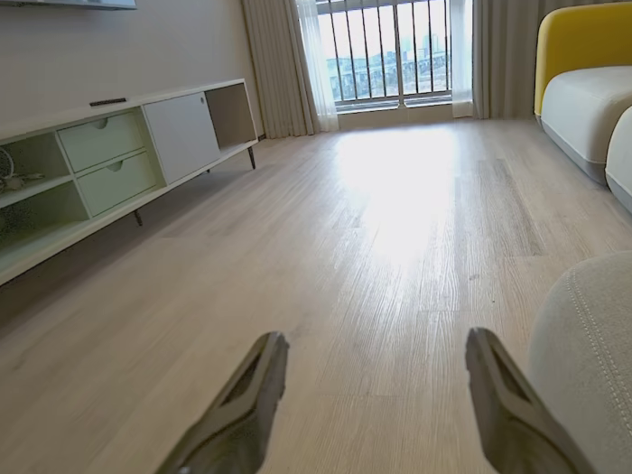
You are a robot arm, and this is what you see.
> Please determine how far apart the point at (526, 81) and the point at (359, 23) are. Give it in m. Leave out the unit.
1.21
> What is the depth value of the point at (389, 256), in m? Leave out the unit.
1.31
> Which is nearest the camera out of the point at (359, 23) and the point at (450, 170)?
point at (450, 170)
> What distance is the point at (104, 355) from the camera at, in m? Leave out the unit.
1.10
